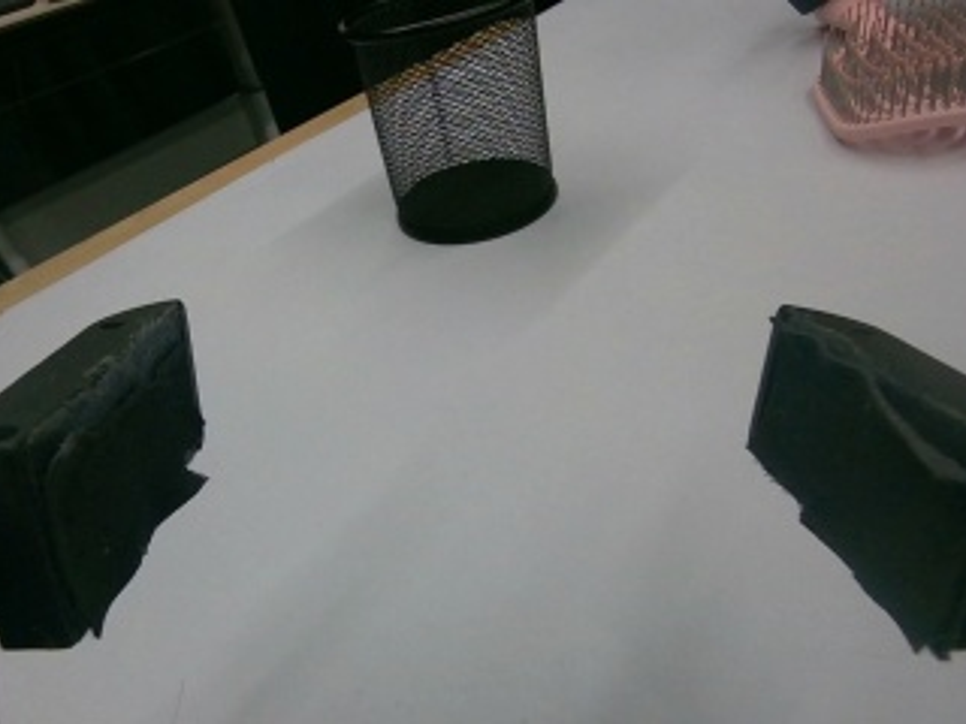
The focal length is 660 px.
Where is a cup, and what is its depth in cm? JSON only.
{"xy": [466, 122], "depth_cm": 28.5}
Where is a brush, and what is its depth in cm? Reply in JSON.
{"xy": [928, 70], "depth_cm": 30.0}
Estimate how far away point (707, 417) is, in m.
0.20
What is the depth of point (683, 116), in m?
0.38
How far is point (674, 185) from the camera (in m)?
0.32
